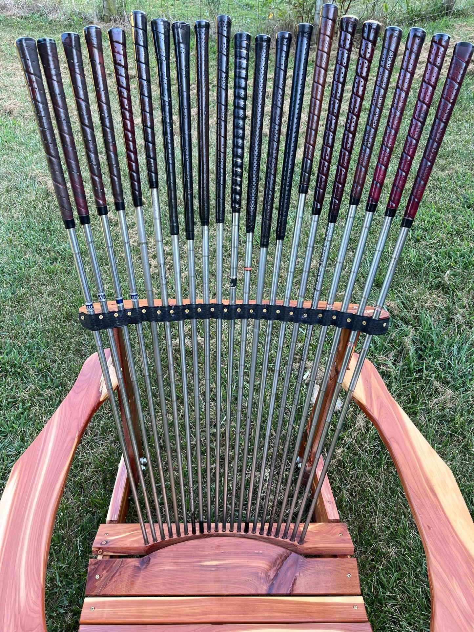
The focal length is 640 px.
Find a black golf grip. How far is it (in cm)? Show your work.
Location: (293, 126)
Edge pixels: (280, 239), (304, 25)
Size in the image = √((304 − 280)² + (239 − 25)²) = 215 px
Physical size ≈ 28.8 cm
Depth = focal length × physical size / size in the image = 640 × 28.8 / 215 = 85.7 cm
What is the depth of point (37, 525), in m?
0.90
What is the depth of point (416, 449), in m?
1.02
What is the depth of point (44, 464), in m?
0.97
